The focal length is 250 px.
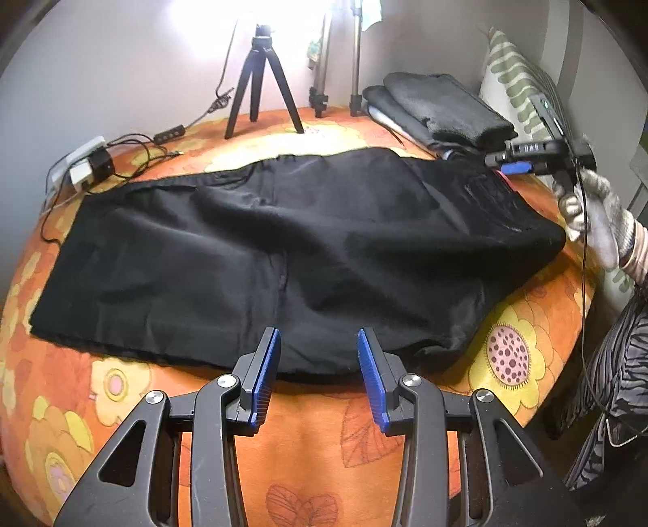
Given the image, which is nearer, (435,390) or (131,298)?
(435,390)

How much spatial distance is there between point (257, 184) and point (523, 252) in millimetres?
287

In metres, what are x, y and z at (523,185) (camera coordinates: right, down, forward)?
(0.427, -0.175, 0.376)

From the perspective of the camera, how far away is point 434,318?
0.533 ft

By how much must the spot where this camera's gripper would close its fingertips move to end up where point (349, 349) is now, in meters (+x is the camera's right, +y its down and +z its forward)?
(0.018, 0.014, 0.014)

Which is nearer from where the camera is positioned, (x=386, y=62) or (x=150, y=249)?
(x=150, y=249)

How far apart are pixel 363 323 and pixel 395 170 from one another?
0.665ft

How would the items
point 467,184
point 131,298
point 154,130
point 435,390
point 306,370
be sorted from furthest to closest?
point 154,130
point 467,184
point 131,298
point 306,370
point 435,390

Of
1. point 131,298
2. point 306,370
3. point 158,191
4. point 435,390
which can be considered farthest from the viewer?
point 158,191

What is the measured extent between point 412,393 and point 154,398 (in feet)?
0.280

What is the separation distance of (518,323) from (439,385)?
106 mm

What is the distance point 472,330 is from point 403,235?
90 mm

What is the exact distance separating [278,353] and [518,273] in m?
0.232

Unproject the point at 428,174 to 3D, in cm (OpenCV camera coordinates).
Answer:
(14.6, -12.6, 29.8)

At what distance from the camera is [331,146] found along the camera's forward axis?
1.145 ft

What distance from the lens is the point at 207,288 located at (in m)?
0.171

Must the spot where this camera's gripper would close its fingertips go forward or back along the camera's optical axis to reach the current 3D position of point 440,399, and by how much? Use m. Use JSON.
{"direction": "back", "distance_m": 0.067}

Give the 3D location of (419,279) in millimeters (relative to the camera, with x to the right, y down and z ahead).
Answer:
(72, 8, 172)

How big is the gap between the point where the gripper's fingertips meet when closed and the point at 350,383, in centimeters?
4.3

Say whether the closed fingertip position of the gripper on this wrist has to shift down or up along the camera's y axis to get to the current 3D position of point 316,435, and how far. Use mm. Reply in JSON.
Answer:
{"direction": "down", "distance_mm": 63}

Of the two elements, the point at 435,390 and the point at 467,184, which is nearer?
the point at 435,390

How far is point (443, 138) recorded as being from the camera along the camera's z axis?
13.05 inches

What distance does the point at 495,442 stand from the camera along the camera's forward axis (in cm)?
4.3

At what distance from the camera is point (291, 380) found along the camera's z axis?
0.142 meters

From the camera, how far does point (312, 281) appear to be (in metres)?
0.171

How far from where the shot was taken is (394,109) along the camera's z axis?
393 millimetres

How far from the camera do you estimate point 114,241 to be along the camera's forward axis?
199mm
